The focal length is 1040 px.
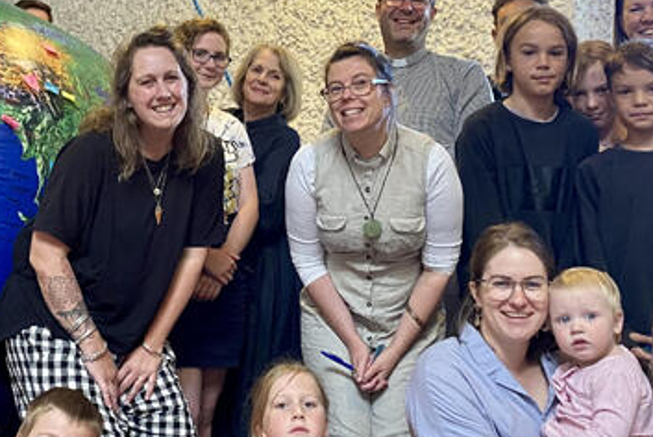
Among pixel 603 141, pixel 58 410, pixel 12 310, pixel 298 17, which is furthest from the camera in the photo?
pixel 298 17

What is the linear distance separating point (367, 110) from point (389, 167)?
0.16 m

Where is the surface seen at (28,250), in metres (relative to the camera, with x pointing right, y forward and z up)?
(-0.67, 2.30, -0.07)

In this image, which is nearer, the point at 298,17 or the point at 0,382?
the point at 0,382

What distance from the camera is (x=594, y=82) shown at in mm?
2810

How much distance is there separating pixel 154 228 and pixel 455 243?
706 millimetres

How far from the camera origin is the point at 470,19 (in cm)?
405

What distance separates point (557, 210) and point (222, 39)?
1012mm

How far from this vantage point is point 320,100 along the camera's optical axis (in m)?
4.41

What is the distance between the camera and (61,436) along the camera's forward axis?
69.0 inches

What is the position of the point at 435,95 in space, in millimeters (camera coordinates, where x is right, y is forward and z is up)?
(307, 3015, 350)

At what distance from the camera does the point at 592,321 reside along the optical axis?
1998mm

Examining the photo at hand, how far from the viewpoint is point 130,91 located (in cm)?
227

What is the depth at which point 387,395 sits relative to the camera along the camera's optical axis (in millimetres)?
2453

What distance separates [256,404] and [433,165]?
2.67 feet

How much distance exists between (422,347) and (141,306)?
2.19 feet

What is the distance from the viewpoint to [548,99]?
2.55 m

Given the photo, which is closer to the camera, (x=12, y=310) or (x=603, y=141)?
(x=12, y=310)

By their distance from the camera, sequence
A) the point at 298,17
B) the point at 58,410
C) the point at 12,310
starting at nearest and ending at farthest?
the point at 58,410
the point at 12,310
the point at 298,17

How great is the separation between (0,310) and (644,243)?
4.74ft

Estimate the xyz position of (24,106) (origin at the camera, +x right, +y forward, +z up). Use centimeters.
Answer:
(-71, 241, 26)

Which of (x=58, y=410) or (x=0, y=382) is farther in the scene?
(x=0, y=382)

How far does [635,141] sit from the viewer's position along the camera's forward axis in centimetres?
249
